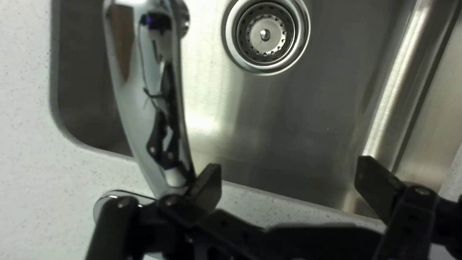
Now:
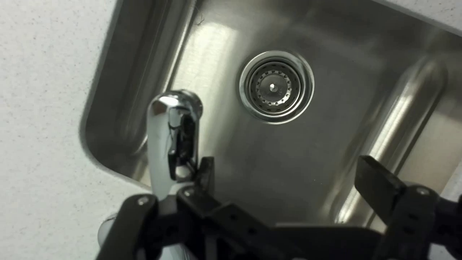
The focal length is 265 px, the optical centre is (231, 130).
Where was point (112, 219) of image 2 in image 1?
[103, 199]
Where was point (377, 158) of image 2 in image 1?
[398, 90]
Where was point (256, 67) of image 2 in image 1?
[242, 13]
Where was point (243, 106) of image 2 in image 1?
[235, 61]
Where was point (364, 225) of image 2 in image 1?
[392, 170]
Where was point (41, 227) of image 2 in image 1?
[39, 218]
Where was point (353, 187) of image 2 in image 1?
[373, 130]
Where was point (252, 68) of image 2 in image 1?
[237, 15]
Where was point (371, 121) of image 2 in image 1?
[384, 49]
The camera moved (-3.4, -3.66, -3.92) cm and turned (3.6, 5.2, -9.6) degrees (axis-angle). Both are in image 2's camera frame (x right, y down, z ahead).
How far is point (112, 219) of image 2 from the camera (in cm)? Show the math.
In image 1: (103, 199)
Lens distortion: small
With the camera's turn undone = (103, 199) rotated by (-3.6, -5.2, 9.6) degrees = (57, 195)
Parallax in x = 57 − 112 = -55 px
Pixels from centre = 57 − 231 = -174 px
Depth = (focal length × move right − pixels from centre × move ahead) ÷ parallax = (265 × (-3.4) − (-174) × (-3.92)) ÷ (-55) = (-901 − 682.08) ÷ (-55) = -1583.08 ÷ (-55) = 28.8 cm
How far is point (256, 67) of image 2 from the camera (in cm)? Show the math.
In image 1: (242, 13)
Lens distortion: small
With the camera's turn undone = (242, 13) rotated by (-3.6, -5.2, 9.6) degrees = (236, 34)
Parallax in y = 34 − 67 = -33 px
Pixels from centre = 34 − 130 = -96 px
Depth = (focal length × move down − pixels from centre × move ahead) ÷ parallax = (265 × (-3.66) − (-96) × (-3.92)) ÷ (-33) = (-969.9 − 376.32) ÷ (-33) = -1346.22 ÷ (-33) = 40.8 cm
